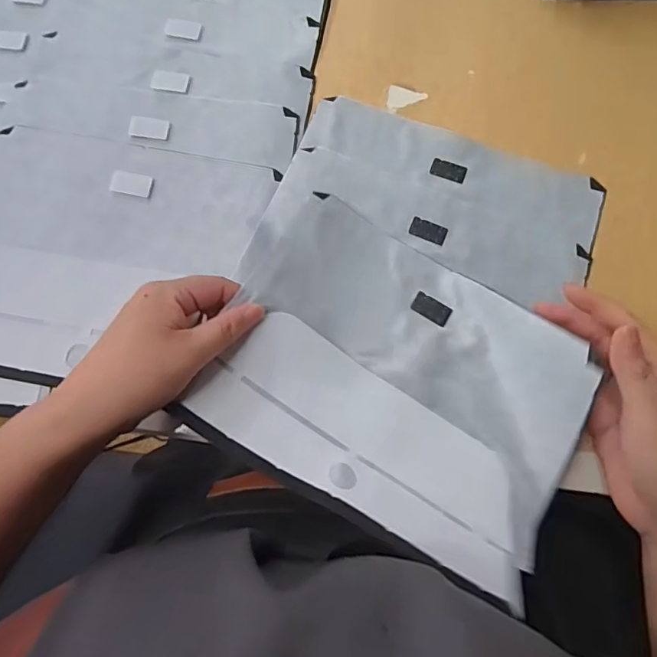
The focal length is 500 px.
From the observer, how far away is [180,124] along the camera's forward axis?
16.13 inches

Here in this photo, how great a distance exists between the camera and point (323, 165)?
40.8 cm

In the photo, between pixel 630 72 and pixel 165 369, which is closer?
pixel 165 369

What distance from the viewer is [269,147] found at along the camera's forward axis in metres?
0.41

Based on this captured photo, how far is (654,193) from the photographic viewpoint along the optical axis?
40.0 cm

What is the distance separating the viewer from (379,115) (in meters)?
0.42

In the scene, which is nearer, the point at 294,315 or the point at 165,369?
the point at 165,369

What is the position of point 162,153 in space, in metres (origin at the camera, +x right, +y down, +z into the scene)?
(-0.142, -0.152, 0.405)

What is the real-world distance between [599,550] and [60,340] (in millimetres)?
463

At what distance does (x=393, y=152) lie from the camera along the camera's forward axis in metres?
0.41

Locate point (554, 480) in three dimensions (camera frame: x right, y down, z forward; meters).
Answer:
(0.147, 0.093, 0.348)

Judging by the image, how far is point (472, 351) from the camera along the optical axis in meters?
0.37

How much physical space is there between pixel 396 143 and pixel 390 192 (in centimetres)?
4.9

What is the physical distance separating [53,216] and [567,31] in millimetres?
487

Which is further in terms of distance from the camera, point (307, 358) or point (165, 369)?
point (307, 358)

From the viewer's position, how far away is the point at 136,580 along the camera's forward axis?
0.815ft

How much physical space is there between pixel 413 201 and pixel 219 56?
0.23 metres

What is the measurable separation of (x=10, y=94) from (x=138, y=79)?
0.369 feet

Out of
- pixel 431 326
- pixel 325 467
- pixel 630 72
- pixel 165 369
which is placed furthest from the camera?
pixel 630 72

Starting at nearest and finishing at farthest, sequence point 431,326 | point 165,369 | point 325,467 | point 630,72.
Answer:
point 165,369
point 325,467
point 431,326
point 630,72

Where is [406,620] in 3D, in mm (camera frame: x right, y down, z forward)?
(35, 127, 254)

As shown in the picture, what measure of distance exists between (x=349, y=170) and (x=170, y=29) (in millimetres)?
220

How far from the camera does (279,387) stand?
1.147 ft
